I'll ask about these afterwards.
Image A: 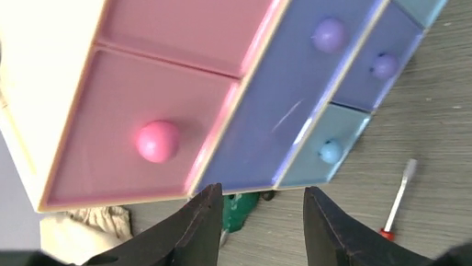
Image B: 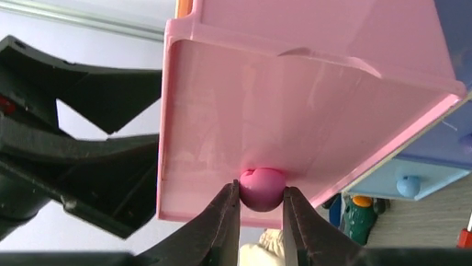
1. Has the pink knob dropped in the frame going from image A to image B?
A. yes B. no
A.
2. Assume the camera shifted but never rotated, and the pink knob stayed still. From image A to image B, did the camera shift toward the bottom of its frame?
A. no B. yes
A.
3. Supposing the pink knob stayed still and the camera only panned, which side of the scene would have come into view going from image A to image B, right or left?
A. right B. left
B.
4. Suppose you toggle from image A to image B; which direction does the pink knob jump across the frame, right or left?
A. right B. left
A.
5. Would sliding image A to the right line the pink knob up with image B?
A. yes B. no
A.
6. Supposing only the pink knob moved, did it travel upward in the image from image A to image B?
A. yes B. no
B.
